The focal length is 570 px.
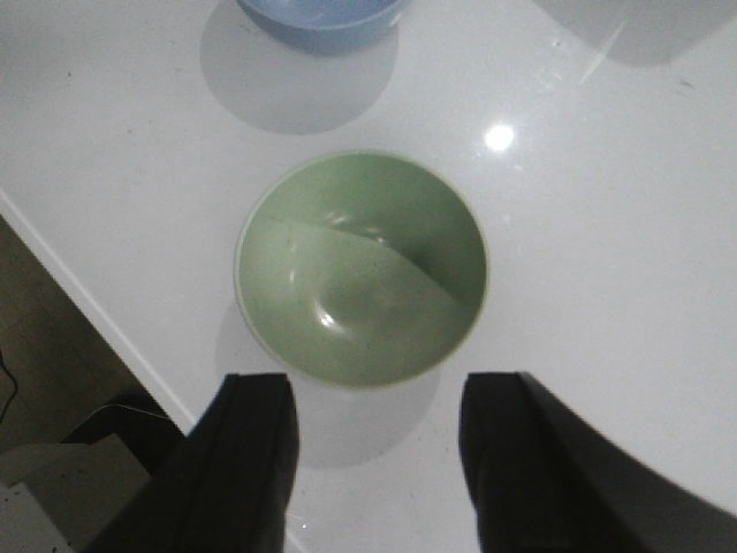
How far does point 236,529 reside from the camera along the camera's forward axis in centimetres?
7.2

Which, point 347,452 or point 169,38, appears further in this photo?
point 169,38

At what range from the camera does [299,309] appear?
337 mm

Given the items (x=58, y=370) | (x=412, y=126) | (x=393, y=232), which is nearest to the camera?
(x=393, y=232)

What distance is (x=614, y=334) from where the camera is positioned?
1.137ft

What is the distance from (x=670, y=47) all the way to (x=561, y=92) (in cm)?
8.9

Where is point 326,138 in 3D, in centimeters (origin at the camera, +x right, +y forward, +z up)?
(-2.6, 38.1, 8.3)

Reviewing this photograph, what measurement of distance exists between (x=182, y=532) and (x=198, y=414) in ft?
0.900

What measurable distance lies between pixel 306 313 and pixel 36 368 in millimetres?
957

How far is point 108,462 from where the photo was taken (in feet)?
2.669

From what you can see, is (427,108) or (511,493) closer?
(511,493)

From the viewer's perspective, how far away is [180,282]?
35.2 cm

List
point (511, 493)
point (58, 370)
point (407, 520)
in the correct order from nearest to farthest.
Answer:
point (511, 493), point (407, 520), point (58, 370)

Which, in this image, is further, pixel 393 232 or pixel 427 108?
pixel 427 108

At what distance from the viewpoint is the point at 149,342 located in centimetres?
34.3

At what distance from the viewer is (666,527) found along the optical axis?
0.221 ft

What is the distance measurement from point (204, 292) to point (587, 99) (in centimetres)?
28.7

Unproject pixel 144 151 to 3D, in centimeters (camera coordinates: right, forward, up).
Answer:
(-14.5, 37.7, 7.4)

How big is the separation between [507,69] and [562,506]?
1.211 ft

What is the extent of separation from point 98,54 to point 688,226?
0.411 meters

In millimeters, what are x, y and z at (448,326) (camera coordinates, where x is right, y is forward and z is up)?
(45, 303, -34)

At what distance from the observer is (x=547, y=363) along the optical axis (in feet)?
1.119

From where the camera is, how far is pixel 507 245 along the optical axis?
0.361m
